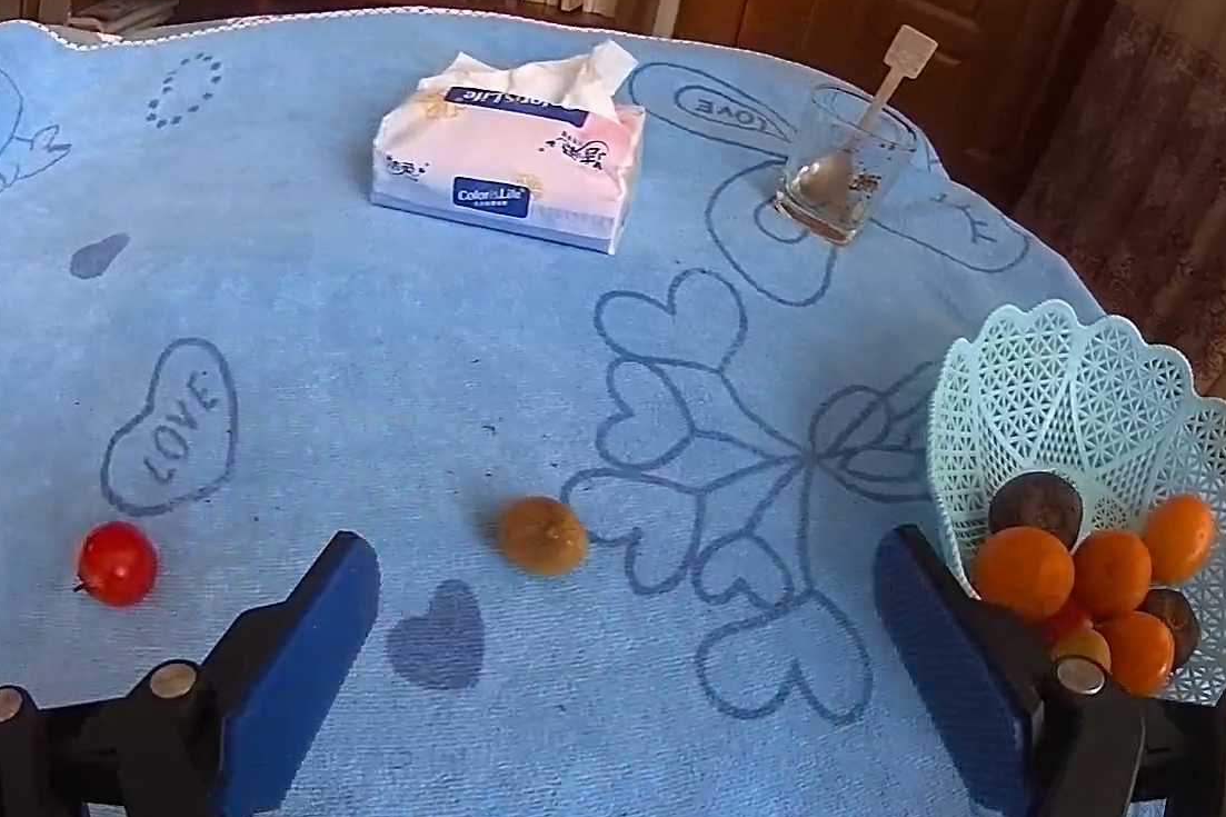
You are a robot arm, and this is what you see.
### From the middle of the image, which direction, right or left, should a sideways sweep go so that it meets the mint lattice basket seen at x=1105, y=409 on its way to the border?
right

### Would a negative result for the width of the brown round fruit seen at x=542, y=535 minus the width of the tissue pack indicate a calculation mistake?
no

### At the same distance, could all of the tissue pack be captured in a frame sized to just contain the small red fruit seen at x=117, y=559?
no

### If the image were rotated by 180 degrees, would the tissue pack lie to the right or left of the small red fruit seen at x=117, y=559?
left

### Scanning upward from the bottom edge of the image, which of the tissue pack or the small red fruit seen at x=117, y=559 do you hit last?
the tissue pack

### If you nudge a selection box from the tissue pack to the small red fruit seen at x=117, y=559 on this image using arrow keys, do you press left or right?
left

